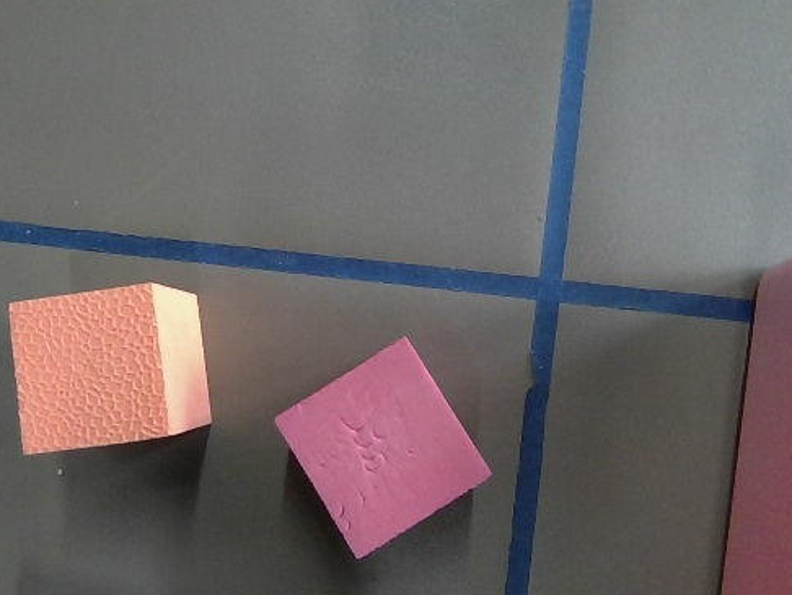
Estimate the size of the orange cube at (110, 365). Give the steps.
True span ≈ 7.8 cm
Endpoints: (16, 377), (202, 355)
Span in the image = √((202 - 16)² + (377 - 355)²) = 187 px
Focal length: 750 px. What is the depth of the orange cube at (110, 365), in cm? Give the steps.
Depth = focal length · true span / span in the image = 750 · 7.8 / 187 = 31.3 cm
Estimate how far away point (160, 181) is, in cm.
35.5
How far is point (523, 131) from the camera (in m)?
0.340
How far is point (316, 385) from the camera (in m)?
0.343
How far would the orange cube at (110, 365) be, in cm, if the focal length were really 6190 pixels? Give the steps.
Depth = focal length · true span / span in the image = 6190 · 7.8 / 187 = 258.2 cm
